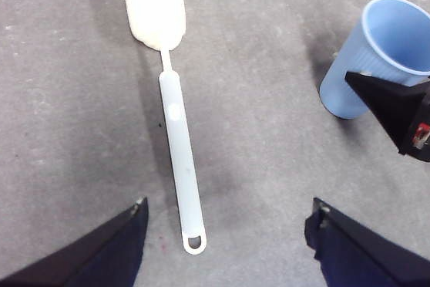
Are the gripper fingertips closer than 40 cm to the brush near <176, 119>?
yes
